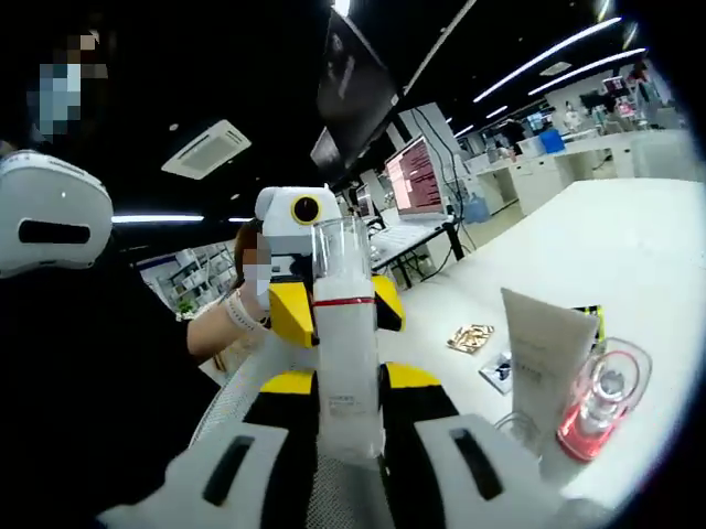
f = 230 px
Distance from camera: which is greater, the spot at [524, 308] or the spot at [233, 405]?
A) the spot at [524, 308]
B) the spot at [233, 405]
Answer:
B) the spot at [233, 405]
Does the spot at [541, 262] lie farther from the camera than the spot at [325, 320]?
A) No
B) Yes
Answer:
B) Yes
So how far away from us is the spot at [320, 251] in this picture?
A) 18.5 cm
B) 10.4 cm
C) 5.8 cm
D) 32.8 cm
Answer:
B) 10.4 cm
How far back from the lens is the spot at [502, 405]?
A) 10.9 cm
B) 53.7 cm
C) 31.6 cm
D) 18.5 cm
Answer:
D) 18.5 cm
